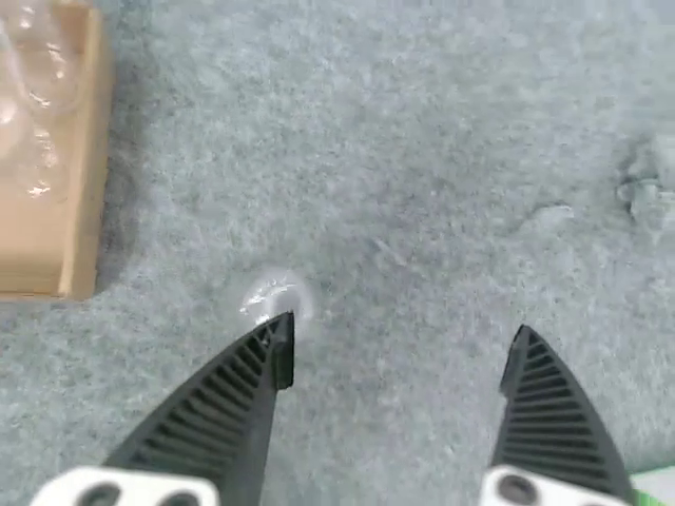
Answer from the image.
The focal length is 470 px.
Find the distance between the surface at 584,253 and the camera. [inches] Roughly 14.7 inches
Relative to the camera, is the surface at 428,482 farther off than the surface at 579,275? Return a boolean. False
Is the separation between the surface at 349,413 and the camera under 22 inches? Return a boolean. True
Checking: how far is the surface at 135,377 from my camera right now? [inches] Roughly 11.2 inches
What's the z-distance of the surface at 140,163 from the camera? [inches] Roughly 11.8 inches
depth from camera for the surface at 294,278
[inches] Roughly 12.4 inches
